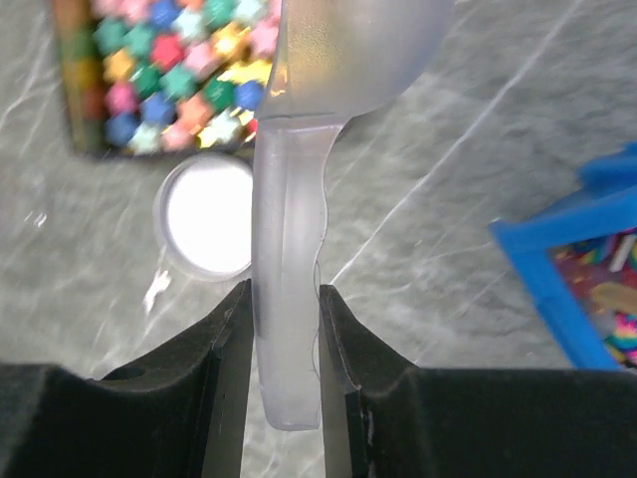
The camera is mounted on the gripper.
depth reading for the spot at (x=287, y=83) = 5.1in
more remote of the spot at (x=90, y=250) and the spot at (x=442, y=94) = The spot at (x=90, y=250)
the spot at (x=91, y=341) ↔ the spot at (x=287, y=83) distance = 12.1in
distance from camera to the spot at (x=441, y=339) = 11.1in
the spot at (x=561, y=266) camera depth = 8.8in
